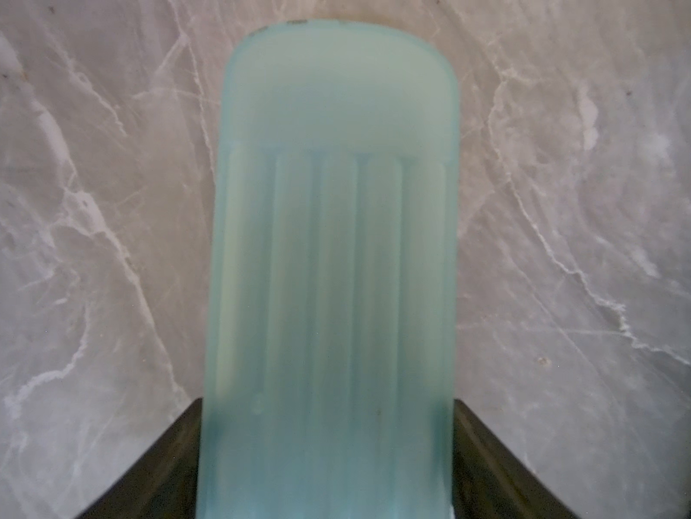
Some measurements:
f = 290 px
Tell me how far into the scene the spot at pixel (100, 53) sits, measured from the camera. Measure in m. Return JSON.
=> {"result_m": 0.097}
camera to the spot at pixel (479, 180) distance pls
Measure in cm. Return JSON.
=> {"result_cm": 11.6}
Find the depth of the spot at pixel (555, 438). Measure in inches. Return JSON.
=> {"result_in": 4.6}
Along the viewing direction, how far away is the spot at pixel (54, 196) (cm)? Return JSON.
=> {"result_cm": 9.4}
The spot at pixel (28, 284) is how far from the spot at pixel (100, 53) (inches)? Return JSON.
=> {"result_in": 3.2}
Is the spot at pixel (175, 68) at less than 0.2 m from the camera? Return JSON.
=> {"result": true}
